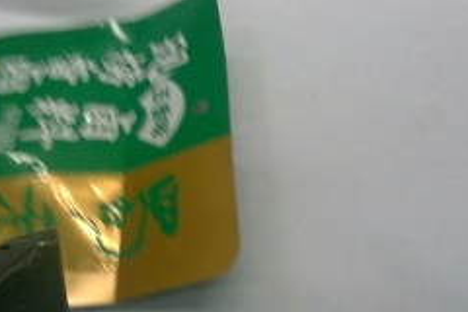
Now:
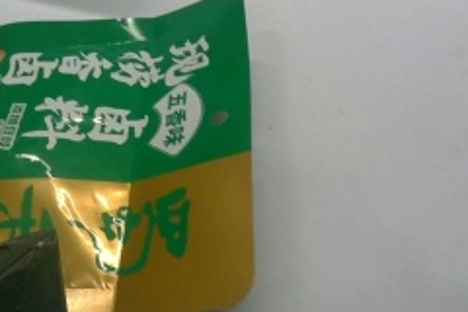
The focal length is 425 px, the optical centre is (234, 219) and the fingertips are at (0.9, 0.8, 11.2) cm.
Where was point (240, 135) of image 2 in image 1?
[220, 122]
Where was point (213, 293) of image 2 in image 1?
[204, 264]
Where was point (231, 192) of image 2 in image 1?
[214, 173]
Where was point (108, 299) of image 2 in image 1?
[109, 281]
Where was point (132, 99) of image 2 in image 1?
[120, 99]
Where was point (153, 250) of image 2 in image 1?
[148, 232]
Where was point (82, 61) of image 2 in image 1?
[71, 67]
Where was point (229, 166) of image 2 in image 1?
[212, 151]
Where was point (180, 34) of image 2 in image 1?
[159, 34]
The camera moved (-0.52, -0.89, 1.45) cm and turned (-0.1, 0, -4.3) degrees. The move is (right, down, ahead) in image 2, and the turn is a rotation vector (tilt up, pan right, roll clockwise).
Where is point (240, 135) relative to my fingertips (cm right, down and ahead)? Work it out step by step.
Match in image 1: (220, 122)
Lens distortion: small
Corrected for the turn = (220, 122) rotated by (0.1, 0, 4.3) degrees = (227, 120)
Disparity in y = 120 − 135 = -15 px
Pixels from centre = 120 − 219 = -99 px
Depth = (focal length × move down − pixels from centre × move ahead) ÷ disparity = (425 × (-0.89) − (-99) × 1.45) ÷ (-15) = (-378.25 − (-143.55)) ÷ (-15) = -234.7 ÷ (-15) = 15.6 cm
Right of the camera = (x − centre x) × depth ÷ focal length = (240 − 234) × 15.6 ÷ 425 = 0.2 cm
Down from the camera = (y − centre y) × depth ÷ focal length = (135 − 219) × 15.6 ÷ 425 = -3.1 cm
From the fingertips = (right, down, depth) − fingertips = (0.2, -3.1, 15.6) − (0.9, 0.8, 11.2) = (-0.7, -3.9, 4.4) cm
Between the fingers? no
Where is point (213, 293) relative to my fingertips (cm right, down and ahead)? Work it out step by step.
Match in image 1: (204, 264)
Lens distortion: small
Corrected for the turn = (204, 264) rotated by (0.1, 0, 4.3) degrees = (201, 261)
Disparity in y = 261 − 293 = -32 px
Pixels from centre = 261 − 219 = 42 px
Depth = (focal length × move down − pixels from centre × move ahead) ÷ disparity = (425 × (-0.89) − 42 × 1.45) ÷ (-32) = (-378.25 − 60.9) ÷ (-32) = -439.15 ÷ (-32) = 13.7 cm
Right of the camera = (x − centre x) × depth ÷ focal length = (213 − 234) × 13.7 ÷ 425 = -0.7 cm
Down from the camera = (y − centre y) × depth ÷ focal length = (293 − 219) × 13.7 ÷ 425 = 2.4 cm
From the fingertips = (right, down, depth) − fingertips = (-0.7, 2.4, 13.7) − (0.9, 0.8, 11.2) = (-1.6, 1.6, 2.5) cm
Between the fingers? no
